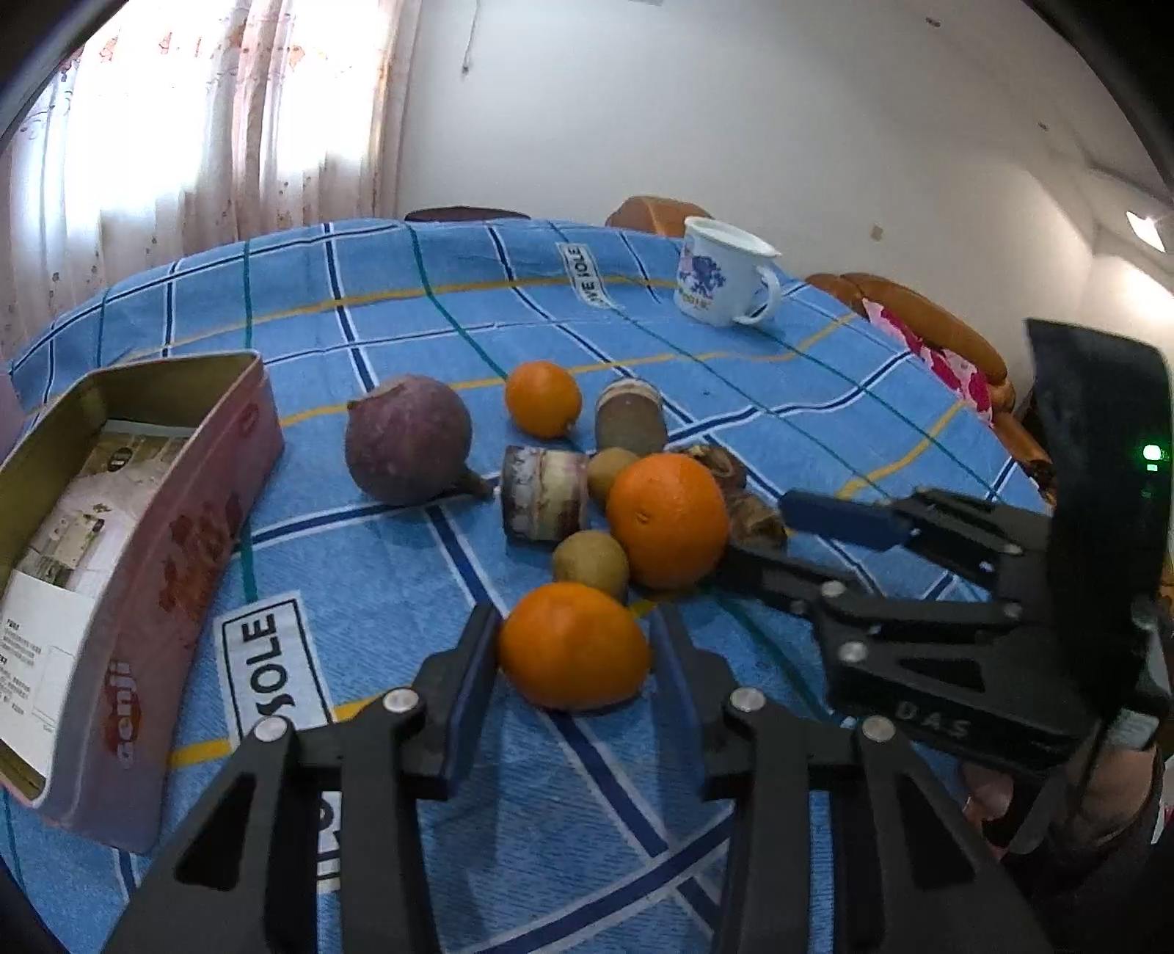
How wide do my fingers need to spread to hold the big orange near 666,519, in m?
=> 0.038 m
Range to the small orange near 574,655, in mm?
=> 102 mm
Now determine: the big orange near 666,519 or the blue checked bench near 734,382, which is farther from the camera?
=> the blue checked bench
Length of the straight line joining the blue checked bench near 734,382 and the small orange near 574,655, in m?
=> 0.264 m
